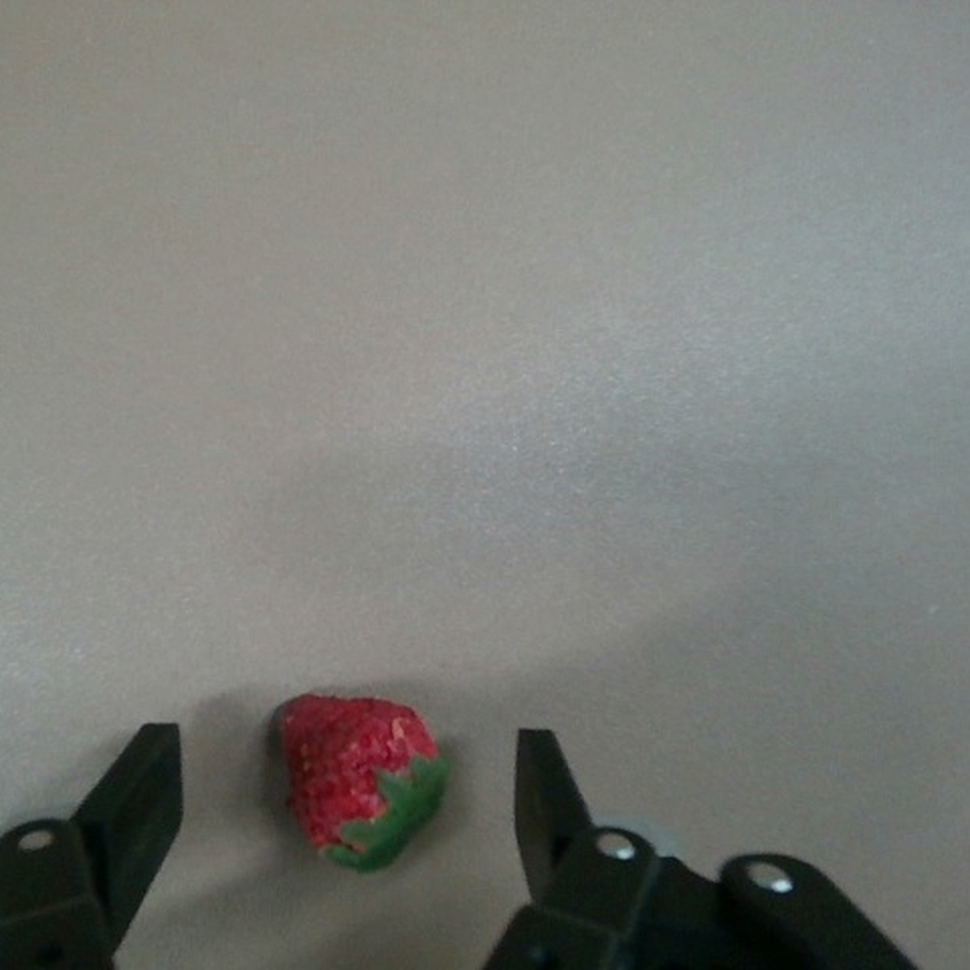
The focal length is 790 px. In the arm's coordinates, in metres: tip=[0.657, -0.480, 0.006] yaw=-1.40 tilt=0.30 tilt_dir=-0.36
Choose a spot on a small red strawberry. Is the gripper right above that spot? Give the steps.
Small red strawberry: pixel (370, 772)
Where the gripper would land: (347, 789)
Gap right in the picture ≈ 0.002 m
Gap up in the picture ≈ 0.007 m
Picture right, in the arm's axes = (cos(yaw), sin(yaw)) = (cos(-1.40), sin(-1.40)) = (0.170, -0.985)
Picture up, in the arm's axes = (-sin(yaw), cos(yaw)) = (0.985, 0.170)
Move = gap right × picture right + gap up × picture up = 0.002 × (0.170, -0.985) + 0.007 × (0.985, 0.170) = (0.007, -0.001) m
New position = tip + move = (0.657, -0.480) + (0.007, -0.001) = (0.664, -0.481) m
Length of the move = √(0.007² + (-0.001)²) = 0.007 m
Lined up (within 0.02 m)? 0.007 < 0.02, so yes
